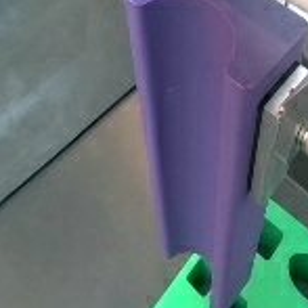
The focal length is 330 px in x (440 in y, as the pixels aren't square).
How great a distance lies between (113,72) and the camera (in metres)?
0.587

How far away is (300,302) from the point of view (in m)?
0.309

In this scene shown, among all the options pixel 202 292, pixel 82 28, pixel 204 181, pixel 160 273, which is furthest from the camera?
pixel 82 28

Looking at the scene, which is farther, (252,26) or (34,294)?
(34,294)

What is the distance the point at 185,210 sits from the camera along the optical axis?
199 mm

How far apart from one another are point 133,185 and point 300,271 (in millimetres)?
249

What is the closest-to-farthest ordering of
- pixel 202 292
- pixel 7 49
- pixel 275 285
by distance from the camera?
1. pixel 275 285
2. pixel 202 292
3. pixel 7 49

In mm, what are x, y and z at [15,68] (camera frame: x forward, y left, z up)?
(534, 209, 97)

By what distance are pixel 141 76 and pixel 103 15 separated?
0.469 meters

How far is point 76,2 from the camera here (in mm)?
569

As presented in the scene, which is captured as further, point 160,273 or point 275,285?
point 160,273

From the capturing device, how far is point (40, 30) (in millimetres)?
549

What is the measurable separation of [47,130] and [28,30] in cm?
11.9

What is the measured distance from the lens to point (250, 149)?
118mm

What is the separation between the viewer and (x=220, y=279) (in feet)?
0.564

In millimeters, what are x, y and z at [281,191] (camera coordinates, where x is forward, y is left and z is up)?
(435, -177, -39)

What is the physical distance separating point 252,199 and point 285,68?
5.1 cm

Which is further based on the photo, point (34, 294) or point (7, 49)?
point (7, 49)

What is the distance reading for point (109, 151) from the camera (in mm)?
530

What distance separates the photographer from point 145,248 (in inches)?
16.96

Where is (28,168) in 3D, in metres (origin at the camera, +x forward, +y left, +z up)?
(0.527, 0.192, -0.018)

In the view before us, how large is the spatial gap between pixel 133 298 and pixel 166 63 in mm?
304

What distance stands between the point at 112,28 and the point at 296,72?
51.4 cm
